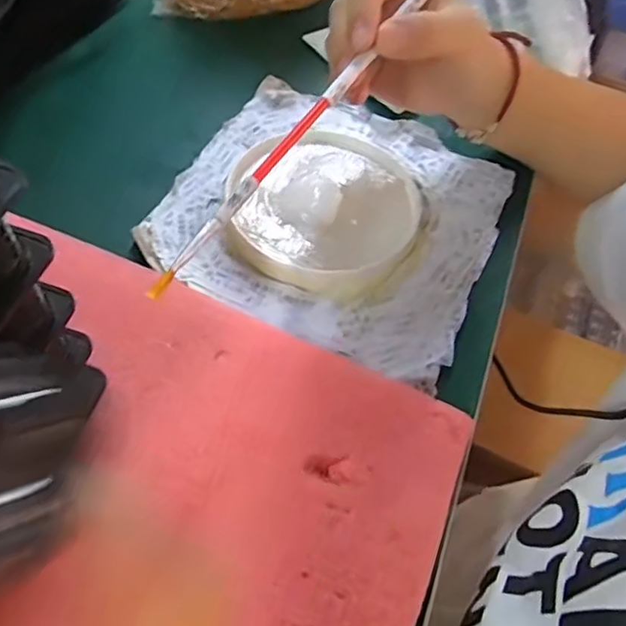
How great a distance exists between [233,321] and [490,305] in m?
0.157

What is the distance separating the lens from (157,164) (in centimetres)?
40.5

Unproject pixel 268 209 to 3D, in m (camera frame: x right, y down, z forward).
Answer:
(-0.027, -0.064, 0.357)

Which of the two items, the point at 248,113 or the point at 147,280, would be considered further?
the point at 248,113

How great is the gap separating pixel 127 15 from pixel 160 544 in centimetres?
41.5

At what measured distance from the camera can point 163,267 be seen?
336mm

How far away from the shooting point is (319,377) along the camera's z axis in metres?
0.299

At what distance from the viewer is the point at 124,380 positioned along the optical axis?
29.2 cm

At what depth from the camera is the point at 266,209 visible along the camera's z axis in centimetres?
35.7

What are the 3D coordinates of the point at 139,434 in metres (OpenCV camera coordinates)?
(-0.081, 0.057, 0.276)

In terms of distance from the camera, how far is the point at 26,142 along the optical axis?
0.417m

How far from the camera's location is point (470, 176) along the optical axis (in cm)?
40.4

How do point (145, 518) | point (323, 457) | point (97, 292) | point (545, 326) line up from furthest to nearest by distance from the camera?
point (545, 326), point (97, 292), point (323, 457), point (145, 518)

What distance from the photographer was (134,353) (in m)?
0.301

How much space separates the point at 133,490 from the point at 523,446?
0.615 meters

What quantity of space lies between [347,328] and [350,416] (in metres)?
0.058

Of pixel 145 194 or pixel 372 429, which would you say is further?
pixel 145 194

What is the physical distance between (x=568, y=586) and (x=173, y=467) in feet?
0.647

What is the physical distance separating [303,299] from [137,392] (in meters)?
0.105

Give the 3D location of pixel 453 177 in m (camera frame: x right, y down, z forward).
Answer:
(0.096, -0.093, 0.403)

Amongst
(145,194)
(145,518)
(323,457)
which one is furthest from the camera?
(145,194)

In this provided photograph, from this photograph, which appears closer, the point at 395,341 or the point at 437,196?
the point at 395,341

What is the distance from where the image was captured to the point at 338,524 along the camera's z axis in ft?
0.870
